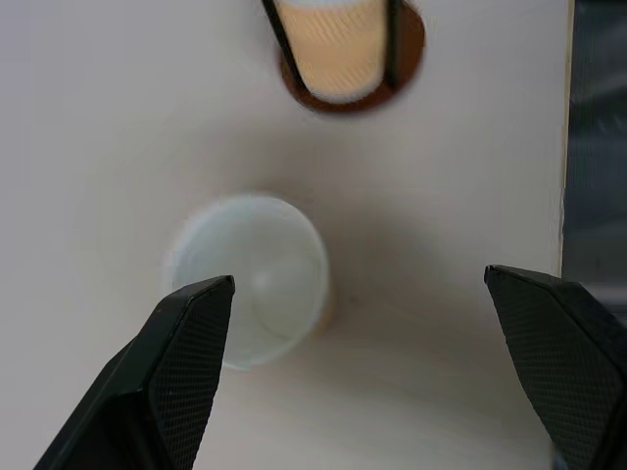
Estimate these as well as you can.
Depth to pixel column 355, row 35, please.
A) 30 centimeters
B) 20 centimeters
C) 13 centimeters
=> B)
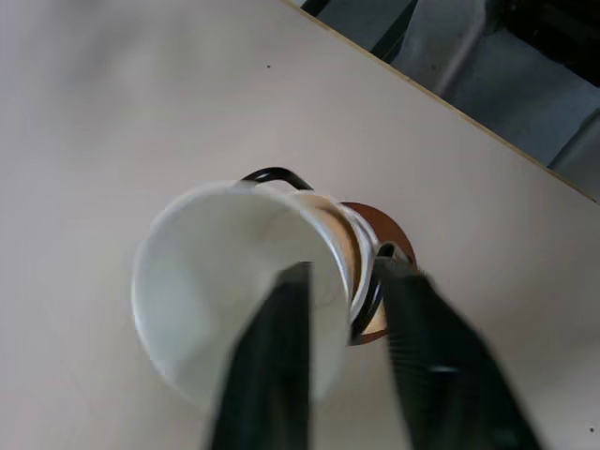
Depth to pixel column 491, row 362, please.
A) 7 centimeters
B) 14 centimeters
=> A)
